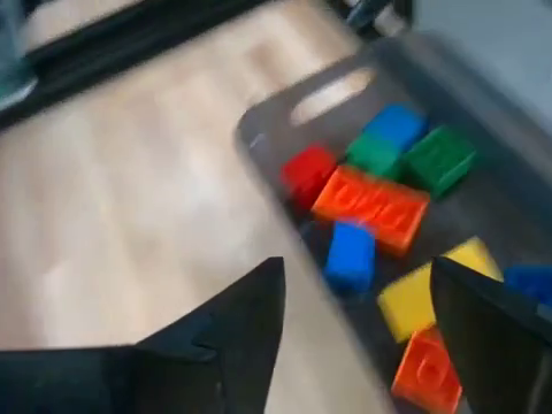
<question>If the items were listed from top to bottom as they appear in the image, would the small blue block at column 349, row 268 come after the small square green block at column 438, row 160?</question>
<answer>Yes</answer>
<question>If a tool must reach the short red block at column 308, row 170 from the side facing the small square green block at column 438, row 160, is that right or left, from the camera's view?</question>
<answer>Right</answer>
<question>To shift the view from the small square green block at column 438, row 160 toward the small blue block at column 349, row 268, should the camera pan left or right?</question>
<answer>Left</answer>
